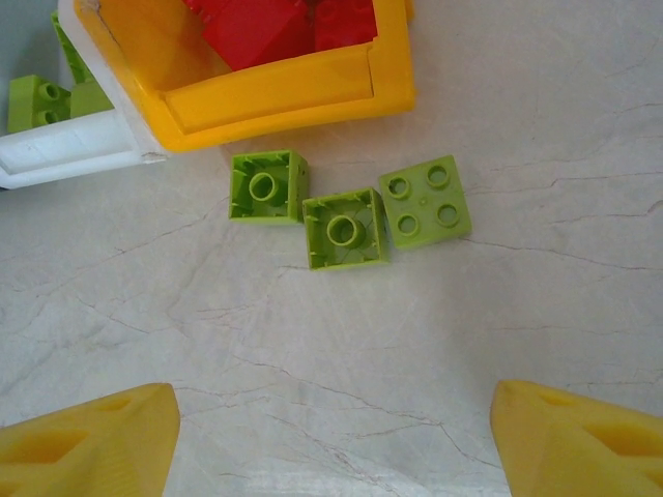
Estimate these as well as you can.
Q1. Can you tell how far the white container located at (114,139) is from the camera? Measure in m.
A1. 0.20 metres.

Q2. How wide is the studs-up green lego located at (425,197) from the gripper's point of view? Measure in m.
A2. 0.03 metres.

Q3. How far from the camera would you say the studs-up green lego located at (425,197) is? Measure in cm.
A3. 16 centimetres.

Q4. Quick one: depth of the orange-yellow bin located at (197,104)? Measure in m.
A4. 0.18 metres.

